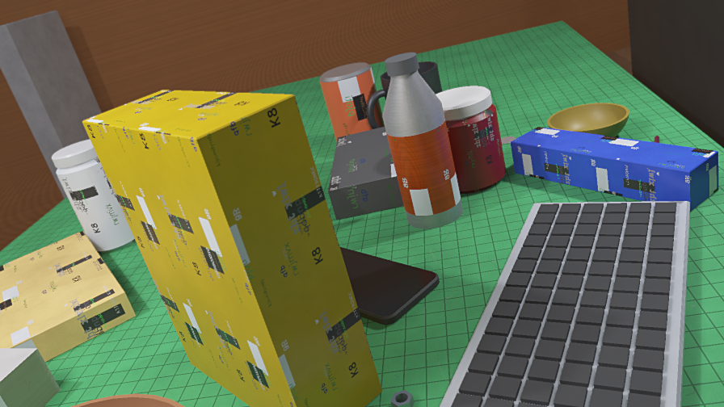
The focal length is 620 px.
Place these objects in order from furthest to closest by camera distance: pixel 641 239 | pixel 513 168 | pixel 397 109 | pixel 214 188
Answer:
pixel 513 168 → pixel 397 109 → pixel 641 239 → pixel 214 188

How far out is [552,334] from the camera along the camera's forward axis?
40.4 cm

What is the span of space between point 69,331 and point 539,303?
0.417 meters

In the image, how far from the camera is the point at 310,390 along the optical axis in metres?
0.375

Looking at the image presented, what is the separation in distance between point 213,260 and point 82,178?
0.435 m

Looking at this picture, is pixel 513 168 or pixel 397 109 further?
pixel 513 168

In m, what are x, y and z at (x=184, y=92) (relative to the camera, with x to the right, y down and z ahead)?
(-0.121, -0.076, 0.421)

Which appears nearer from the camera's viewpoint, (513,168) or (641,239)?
(641,239)

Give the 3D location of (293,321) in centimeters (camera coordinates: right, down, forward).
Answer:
(-3.9, 6.8, 35.8)

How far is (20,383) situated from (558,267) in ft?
1.398

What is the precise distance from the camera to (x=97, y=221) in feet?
2.422

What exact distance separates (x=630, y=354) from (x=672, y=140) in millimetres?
368

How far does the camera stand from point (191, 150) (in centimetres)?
31.0

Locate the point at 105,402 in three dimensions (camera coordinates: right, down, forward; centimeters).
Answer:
(-16.4, 12.8, 39.7)

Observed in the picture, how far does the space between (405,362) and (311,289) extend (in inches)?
4.59

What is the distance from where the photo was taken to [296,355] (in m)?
0.363

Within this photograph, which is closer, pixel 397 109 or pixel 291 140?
pixel 291 140

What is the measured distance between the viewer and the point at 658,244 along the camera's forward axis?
466 millimetres

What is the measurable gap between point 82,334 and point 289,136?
36.1 cm

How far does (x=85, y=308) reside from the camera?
0.574 meters

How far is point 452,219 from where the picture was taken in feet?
2.013

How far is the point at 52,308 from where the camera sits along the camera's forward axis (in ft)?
1.938

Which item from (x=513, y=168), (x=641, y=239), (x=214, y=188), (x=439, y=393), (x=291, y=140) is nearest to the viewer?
(x=214, y=188)
